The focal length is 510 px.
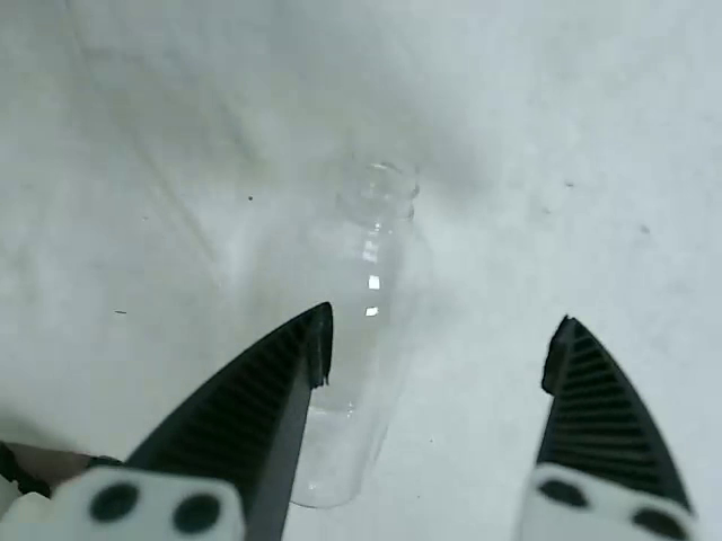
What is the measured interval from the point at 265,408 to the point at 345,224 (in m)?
0.080

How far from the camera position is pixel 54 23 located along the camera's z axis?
0.145 m

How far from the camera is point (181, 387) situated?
0.204 metres

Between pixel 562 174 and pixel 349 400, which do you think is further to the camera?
pixel 349 400

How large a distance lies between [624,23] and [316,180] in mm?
94

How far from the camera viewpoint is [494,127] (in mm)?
143

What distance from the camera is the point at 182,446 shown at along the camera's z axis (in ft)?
0.292

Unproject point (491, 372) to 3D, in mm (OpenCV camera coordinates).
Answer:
(44, 36, 182)

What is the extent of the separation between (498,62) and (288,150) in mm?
66

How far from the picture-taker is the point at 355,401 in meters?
0.194

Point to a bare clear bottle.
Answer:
(368, 293)

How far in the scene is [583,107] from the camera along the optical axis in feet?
0.455

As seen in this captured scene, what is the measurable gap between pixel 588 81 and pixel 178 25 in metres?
0.113

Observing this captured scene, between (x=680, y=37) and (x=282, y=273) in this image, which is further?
(x=282, y=273)

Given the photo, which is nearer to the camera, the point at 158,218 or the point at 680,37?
the point at 680,37

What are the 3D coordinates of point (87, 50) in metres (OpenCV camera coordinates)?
(-0.082, -0.064, 0.149)

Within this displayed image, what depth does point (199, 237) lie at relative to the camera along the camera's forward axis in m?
0.174

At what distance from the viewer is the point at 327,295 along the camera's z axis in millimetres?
177
